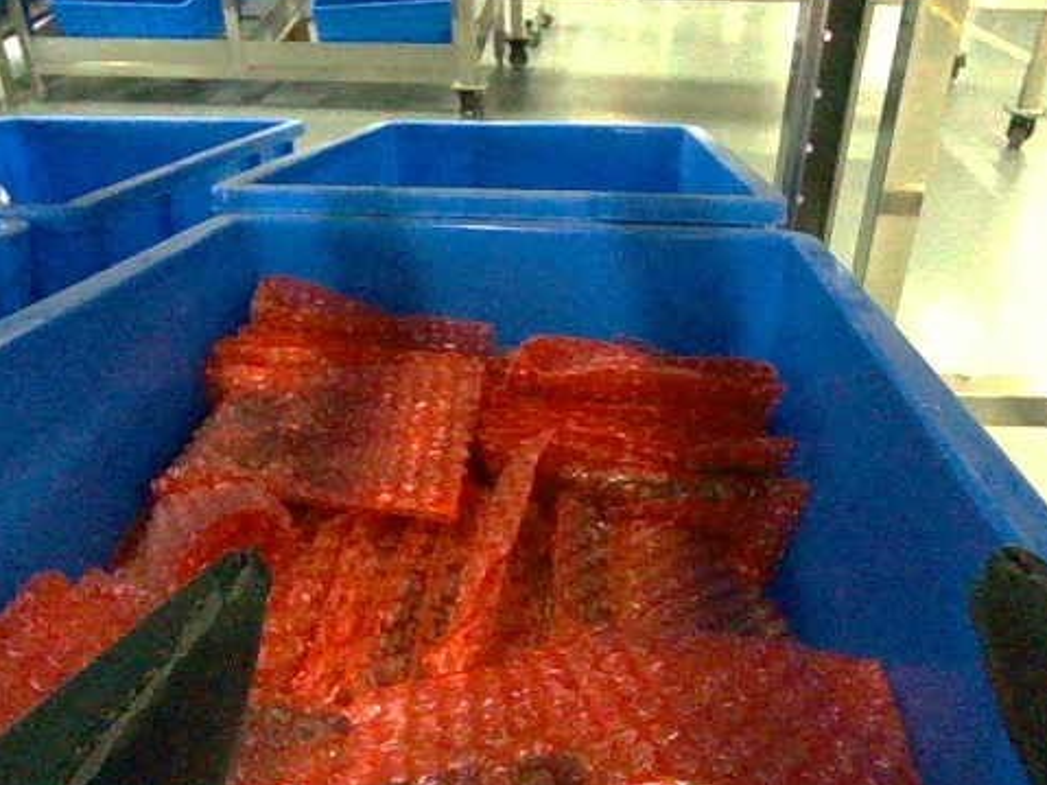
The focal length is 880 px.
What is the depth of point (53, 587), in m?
0.27
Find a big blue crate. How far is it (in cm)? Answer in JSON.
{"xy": [586, 171], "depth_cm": 94.5}
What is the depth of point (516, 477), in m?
0.37
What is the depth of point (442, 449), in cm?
38.8
